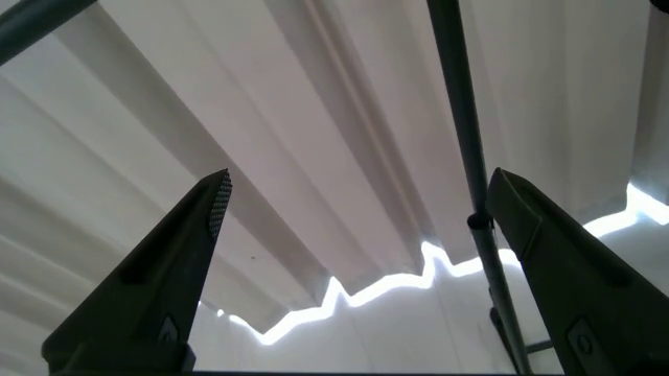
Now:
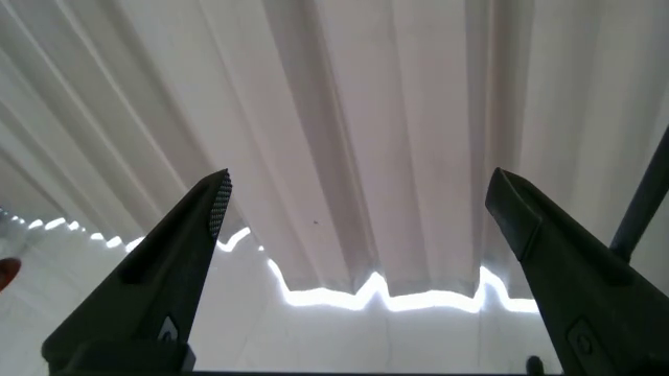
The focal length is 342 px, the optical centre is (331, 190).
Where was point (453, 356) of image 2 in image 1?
[426, 336]
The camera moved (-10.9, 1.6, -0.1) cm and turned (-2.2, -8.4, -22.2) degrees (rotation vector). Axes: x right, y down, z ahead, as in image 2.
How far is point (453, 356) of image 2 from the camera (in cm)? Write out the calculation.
In image 1: (426, 336)
Lens distortion: small
With the camera's turn undone = (426, 336) rotated by (2.2, 8.4, 22.2) degrees = (416, 362)
Parallax in x = 416 − 453 = -37 px
Pixels from centre = 416 − 331 = 85 px
Depth = (focal length × move right − pixels from centre × move ahead) / parallax = (342 × (-10.9) − 85 × (-0.1)) / (-37) = (-3727.8 − (-8.5)) / (-37) = -3719.3 / (-37) = 100.5 cm
